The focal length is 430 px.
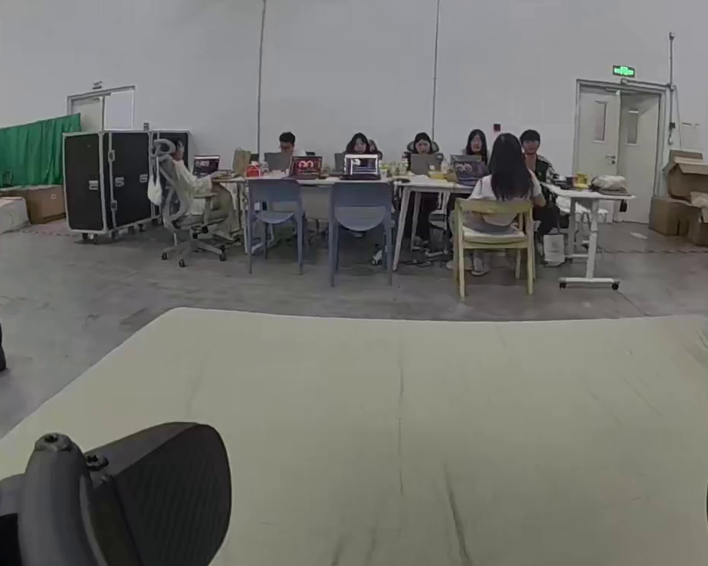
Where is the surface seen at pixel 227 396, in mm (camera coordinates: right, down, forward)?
(-318, 278, 1033)

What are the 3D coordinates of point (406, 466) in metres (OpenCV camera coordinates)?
(0.083, 0.350, 0.775)

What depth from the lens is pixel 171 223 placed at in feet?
13.19

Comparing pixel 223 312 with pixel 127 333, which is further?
pixel 127 333

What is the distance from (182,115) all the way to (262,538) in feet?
23.27

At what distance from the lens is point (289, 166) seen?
14.418 ft

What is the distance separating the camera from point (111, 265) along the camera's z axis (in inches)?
162.96

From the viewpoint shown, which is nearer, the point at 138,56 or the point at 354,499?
the point at 354,499

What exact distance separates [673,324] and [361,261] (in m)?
3.16

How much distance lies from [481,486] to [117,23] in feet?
28.42

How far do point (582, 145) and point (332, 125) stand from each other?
3778mm

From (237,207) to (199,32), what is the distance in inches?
146.19

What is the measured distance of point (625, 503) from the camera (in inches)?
22.93

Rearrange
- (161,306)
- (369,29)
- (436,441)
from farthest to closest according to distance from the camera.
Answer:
(369,29), (161,306), (436,441)

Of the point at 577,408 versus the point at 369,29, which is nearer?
the point at 577,408

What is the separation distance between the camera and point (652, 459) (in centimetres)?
66.2

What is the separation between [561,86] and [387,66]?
2.58 metres

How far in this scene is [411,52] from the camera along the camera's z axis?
5.50 meters

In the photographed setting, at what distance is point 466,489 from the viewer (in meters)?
0.70

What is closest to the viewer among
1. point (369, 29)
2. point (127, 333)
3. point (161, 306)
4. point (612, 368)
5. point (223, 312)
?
point (612, 368)

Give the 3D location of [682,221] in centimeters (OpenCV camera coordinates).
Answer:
(448.5, -75.8, 466.7)

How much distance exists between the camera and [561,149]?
18.113ft

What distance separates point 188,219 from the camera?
13.089 ft
